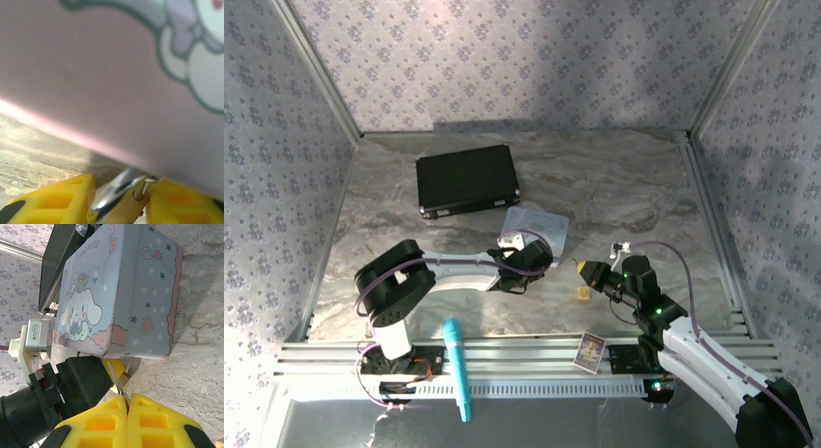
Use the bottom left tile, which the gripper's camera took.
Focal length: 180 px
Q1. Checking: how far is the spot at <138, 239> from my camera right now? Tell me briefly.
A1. The distance between the lens and the spot at <138, 239> is 14.9 cm.

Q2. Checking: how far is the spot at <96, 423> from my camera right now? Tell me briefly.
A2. The distance between the lens and the spot at <96, 423> is 7.3 cm.

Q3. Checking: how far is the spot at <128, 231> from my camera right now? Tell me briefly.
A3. The distance between the lens and the spot at <128, 231> is 14.5 cm.

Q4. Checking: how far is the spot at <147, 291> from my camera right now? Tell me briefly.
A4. The distance between the lens and the spot at <147, 291> is 15.9 cm.

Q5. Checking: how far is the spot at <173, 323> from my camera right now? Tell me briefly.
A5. The distance between the lens and the spot at <173, 323> is 17.7 cm.

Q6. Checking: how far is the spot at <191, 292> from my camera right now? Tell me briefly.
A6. The distance between the lens and the spot at <191, 292> is 16.7 cm.

